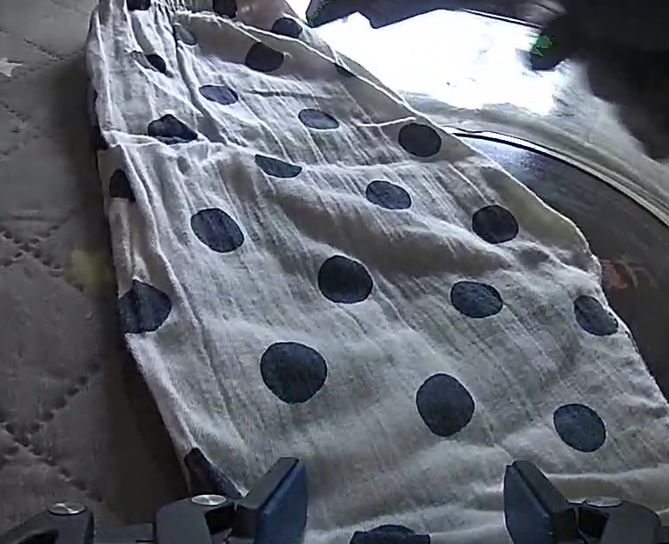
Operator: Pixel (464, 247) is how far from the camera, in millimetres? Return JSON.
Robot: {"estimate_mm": 252}
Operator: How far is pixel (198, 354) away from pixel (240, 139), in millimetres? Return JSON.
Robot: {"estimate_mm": 121}
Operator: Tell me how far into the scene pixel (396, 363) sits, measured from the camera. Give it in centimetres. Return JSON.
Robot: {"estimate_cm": 20.0}
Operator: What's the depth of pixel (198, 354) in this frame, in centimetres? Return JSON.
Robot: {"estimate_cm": 17.3}
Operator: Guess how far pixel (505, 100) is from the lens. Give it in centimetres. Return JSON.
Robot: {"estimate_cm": 42.0}
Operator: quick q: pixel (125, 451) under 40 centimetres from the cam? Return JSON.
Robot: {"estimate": true}
